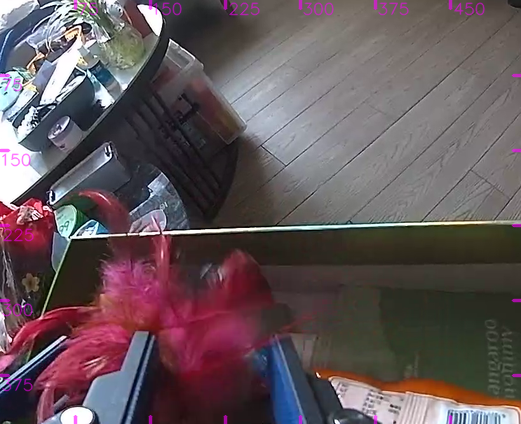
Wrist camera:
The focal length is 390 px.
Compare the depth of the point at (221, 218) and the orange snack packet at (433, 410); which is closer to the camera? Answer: the orange snack packet at (433, 410)
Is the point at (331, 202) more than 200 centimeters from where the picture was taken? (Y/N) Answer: N
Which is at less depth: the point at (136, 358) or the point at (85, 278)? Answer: the point at (136, 358)
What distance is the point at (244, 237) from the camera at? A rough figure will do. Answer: around 17 centimeters
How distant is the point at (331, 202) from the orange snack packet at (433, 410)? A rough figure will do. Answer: around 80 centimeters
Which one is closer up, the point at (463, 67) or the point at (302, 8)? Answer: the point at (463, 67)
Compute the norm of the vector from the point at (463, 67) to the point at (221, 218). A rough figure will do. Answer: around 84 centimeters
